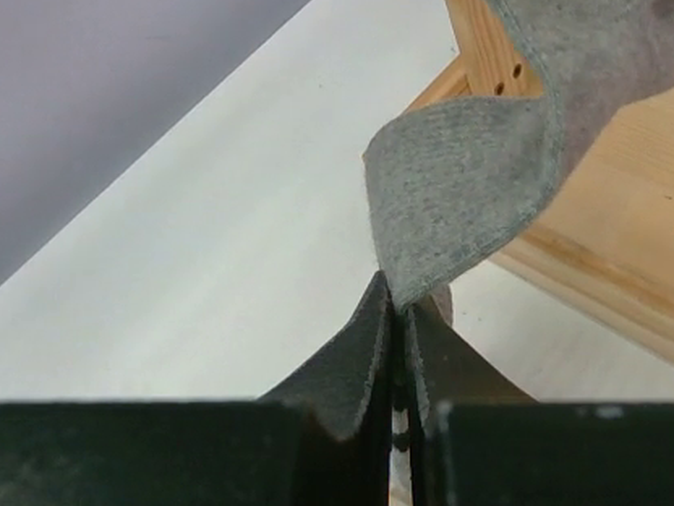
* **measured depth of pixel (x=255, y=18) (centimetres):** 69.7
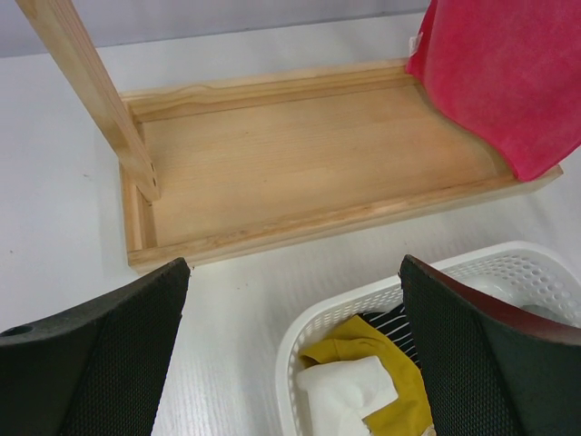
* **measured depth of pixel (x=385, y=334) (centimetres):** 38.4
